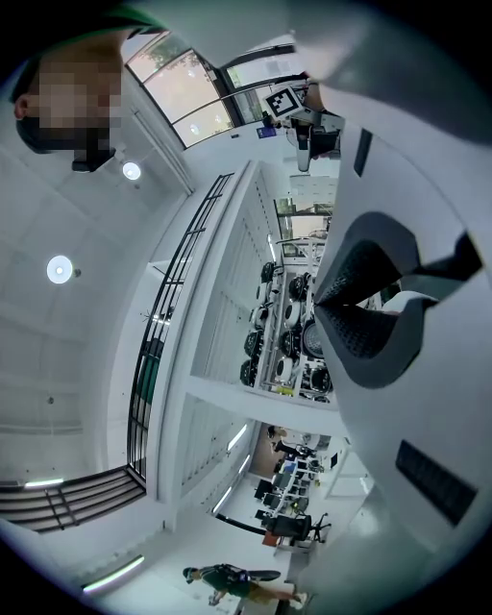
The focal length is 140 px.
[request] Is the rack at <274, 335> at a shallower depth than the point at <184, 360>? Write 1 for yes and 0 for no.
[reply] 0
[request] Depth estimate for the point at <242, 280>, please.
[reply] 3.43 m.
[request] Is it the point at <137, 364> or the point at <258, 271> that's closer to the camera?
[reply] The point at <137, 364>.
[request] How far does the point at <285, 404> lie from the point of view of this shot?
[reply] 1.26 m.
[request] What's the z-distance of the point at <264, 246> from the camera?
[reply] 4.61 m.
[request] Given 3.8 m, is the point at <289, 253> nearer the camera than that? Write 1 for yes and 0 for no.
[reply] 0
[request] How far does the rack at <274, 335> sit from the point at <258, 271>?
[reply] 2.76 m.
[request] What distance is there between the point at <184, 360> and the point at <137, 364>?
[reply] 1.28 m.
